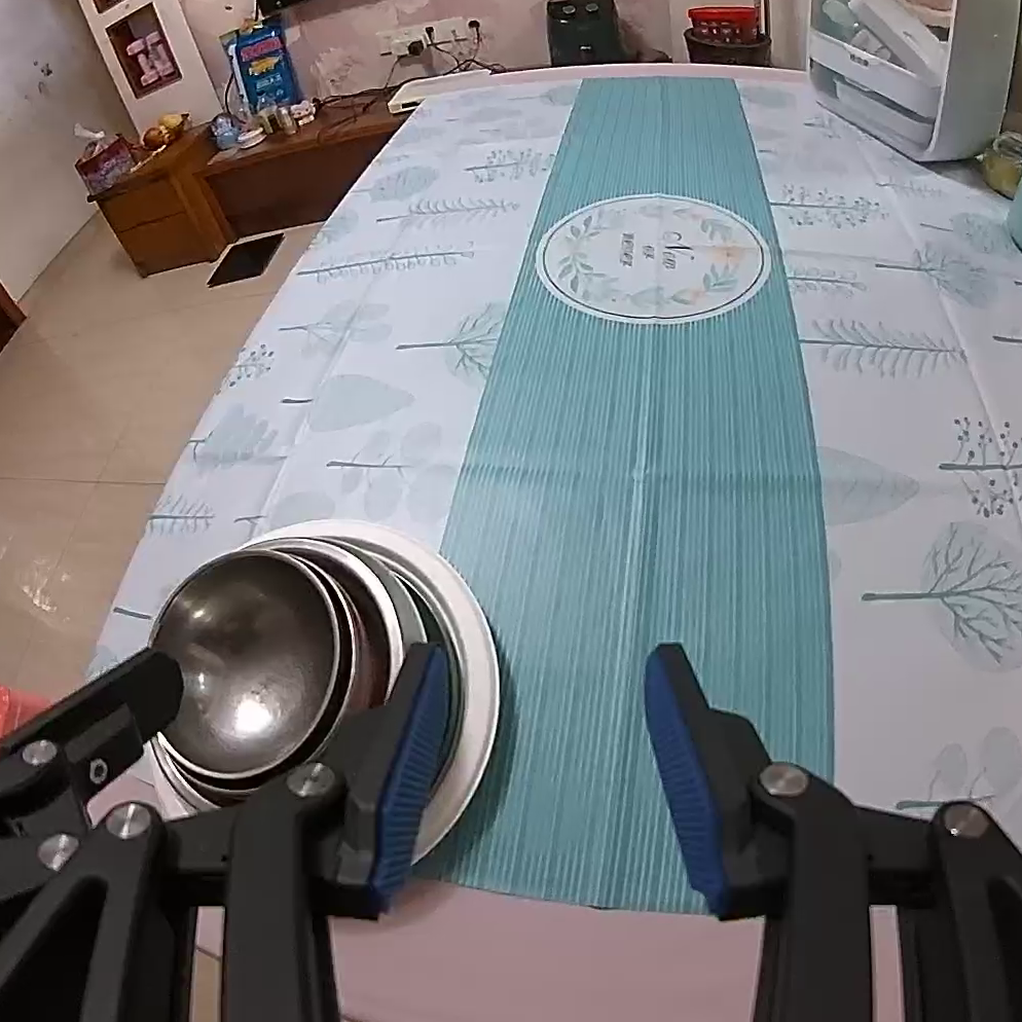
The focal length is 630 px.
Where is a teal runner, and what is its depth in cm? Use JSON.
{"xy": [642, 486], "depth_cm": 38.1}
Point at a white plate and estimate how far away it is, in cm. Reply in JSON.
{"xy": [407, 556], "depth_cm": 35.6}
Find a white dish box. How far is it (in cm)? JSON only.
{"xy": [910, 45], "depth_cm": 48.6}
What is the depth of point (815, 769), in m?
0.27
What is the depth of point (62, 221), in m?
2.57
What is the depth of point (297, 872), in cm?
6.0
